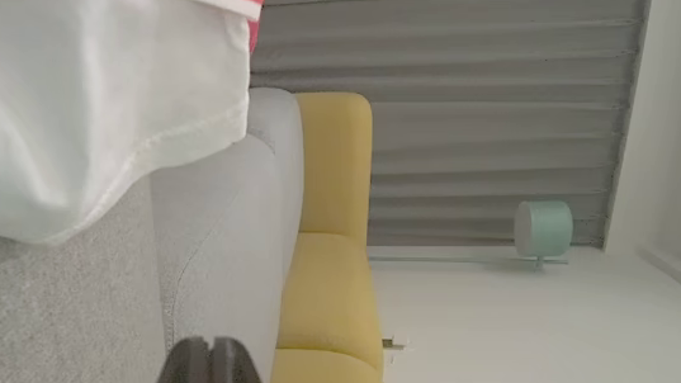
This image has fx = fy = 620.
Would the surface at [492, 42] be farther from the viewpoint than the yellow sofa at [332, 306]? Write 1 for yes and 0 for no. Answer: 1
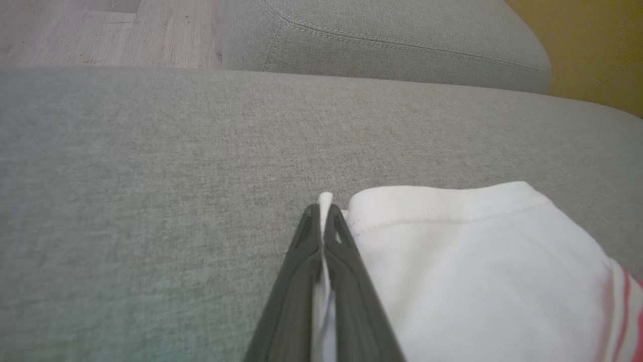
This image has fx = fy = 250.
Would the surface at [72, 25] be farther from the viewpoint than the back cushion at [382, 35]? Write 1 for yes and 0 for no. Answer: 1
